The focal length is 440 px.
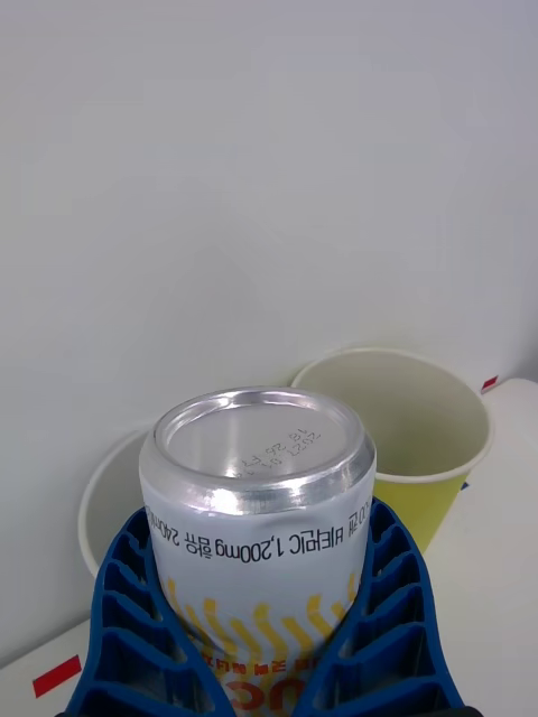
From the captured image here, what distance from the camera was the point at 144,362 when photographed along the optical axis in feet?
1.317

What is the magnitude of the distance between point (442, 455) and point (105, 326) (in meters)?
0.393

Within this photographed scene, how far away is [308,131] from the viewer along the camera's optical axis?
1.282ft

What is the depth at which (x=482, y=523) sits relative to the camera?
61.2 centimetres

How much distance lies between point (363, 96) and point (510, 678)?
1.950 feet

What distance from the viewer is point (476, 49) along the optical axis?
0.453m

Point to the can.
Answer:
(259, 527)

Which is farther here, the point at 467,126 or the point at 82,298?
the point at 467,126

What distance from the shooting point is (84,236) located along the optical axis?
32.5 cm

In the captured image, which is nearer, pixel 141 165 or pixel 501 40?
pixel 141 165

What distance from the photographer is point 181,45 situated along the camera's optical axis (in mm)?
309

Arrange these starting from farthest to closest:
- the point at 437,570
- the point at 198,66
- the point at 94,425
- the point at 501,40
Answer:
1. the point at 437,570
2. the point at 501,40
3. the point at 94,425
4. the point at 198,66

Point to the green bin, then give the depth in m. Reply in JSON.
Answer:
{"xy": [420, 431], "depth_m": 0.547}

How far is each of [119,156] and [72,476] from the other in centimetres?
28.7

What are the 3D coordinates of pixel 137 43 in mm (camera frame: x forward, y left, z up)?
(294, 88, 215)

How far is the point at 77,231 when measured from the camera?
12.64 inches

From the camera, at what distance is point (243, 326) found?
44.6cm

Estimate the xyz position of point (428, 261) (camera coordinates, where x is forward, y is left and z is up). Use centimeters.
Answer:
(55.7, -20.5, 12.6)
